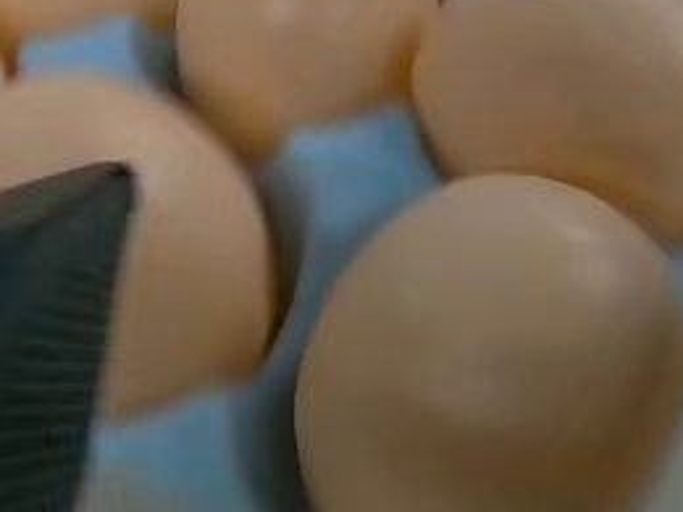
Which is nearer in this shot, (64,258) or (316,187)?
(64,258)

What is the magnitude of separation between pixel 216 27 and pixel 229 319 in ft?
0.15

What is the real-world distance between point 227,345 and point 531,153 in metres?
0.04

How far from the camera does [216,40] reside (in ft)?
0.47

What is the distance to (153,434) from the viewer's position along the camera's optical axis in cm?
11.0

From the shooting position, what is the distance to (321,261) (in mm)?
125

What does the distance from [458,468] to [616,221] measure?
31 mm

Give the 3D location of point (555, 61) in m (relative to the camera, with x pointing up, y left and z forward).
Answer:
(0.024, -0.026, 0.123)

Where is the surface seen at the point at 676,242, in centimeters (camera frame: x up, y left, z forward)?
(0.2, -3.9, 12.2)

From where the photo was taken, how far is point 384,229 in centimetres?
11.2

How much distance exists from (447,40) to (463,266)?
0.04m

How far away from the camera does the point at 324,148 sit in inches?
5.17

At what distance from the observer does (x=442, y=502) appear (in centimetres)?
9.5

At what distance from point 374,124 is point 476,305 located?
0.04 m

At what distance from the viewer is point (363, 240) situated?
0.12m

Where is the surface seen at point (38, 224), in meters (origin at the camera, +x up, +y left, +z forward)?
(0.003, 0.023, 0.080)

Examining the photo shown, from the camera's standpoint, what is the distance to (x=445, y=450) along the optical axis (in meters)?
0.09

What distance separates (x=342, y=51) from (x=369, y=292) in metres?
0.05

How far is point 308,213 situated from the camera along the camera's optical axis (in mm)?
128
